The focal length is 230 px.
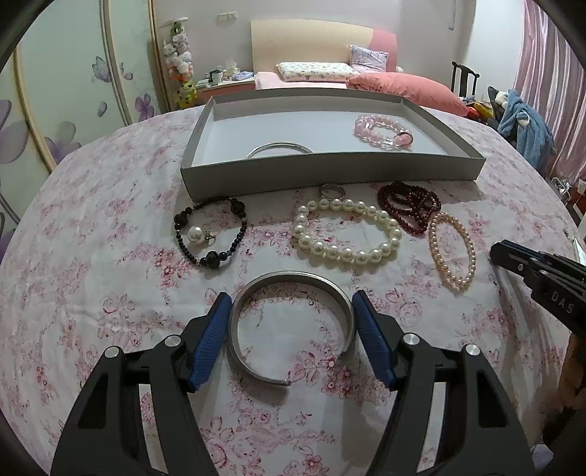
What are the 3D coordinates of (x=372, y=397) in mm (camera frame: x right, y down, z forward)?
(42, 83, 91)

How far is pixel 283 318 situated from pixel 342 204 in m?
0.095

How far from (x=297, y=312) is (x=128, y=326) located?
111mm

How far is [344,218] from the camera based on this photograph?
6.59 inches

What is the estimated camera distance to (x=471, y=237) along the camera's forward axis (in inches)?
6.22

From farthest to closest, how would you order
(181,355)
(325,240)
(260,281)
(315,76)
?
(315,76)
(325,240)
(260,281)
(181,355)

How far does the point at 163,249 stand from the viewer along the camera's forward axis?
0.148m

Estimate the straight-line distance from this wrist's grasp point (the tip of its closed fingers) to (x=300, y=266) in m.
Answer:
0.021

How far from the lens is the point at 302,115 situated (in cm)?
29.3

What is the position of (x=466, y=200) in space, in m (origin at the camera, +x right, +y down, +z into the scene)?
(0.189, -0.041, 0.190)

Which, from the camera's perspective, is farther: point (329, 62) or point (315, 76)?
point (329, 62)

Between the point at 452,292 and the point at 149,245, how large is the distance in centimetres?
22.6

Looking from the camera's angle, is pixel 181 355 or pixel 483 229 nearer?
pixel 181 355

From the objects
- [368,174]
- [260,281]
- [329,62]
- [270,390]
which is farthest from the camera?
[329,62]

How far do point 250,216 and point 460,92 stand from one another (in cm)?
293.8

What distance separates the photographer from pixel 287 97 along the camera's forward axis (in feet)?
0.980

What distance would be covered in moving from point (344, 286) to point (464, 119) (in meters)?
0.612

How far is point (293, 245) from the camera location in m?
0.152

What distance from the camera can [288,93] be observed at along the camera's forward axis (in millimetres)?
295

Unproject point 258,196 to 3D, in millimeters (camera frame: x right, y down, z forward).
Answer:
(-28, -34, 182)

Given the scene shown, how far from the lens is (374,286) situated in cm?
13.3

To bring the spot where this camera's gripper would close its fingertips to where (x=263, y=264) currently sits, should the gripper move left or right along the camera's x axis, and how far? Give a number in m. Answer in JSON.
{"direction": "left", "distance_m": 0.018}

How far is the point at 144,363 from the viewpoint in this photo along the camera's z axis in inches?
2.39

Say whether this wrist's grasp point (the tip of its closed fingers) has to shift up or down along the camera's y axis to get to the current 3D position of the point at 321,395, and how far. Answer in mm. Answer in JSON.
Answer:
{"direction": "down", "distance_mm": 45}

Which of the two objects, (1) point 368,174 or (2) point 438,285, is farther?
(1) point 368,174

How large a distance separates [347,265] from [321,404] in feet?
0.285

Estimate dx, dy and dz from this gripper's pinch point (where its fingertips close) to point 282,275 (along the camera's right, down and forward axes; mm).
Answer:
(-5, -12, 2)
